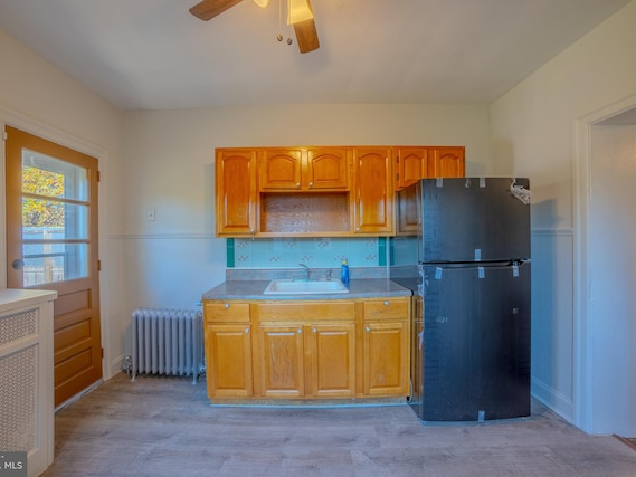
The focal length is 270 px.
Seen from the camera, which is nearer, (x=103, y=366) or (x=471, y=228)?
(x=471, y=228)

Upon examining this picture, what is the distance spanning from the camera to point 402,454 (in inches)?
64.6

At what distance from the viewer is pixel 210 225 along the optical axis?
2.62m

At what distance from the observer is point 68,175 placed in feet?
6.89

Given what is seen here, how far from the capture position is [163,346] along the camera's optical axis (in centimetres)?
237

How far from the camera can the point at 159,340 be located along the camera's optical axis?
92.7 inches

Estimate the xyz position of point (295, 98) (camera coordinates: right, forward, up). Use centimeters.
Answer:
(-22, 253, 131)

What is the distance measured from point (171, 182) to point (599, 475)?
367 cm

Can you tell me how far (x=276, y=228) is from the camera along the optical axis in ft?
8.51

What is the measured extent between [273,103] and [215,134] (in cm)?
65

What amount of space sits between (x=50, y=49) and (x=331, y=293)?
2603mm

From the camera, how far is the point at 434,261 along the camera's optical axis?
1.87 metres

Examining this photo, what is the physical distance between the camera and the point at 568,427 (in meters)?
1.89

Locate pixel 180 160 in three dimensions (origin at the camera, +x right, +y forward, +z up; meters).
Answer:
(-1.37, 2.62, 0.78)

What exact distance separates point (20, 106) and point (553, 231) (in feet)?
12.5

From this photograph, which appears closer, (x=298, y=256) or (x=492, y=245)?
(x=492, y=245)

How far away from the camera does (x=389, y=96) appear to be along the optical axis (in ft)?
8.35

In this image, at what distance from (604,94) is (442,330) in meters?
1.77

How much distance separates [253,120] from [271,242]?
1215 millimetres

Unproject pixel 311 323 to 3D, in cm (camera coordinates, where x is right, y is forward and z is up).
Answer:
(-6, 201, -63)

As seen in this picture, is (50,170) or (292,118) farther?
(292,118)
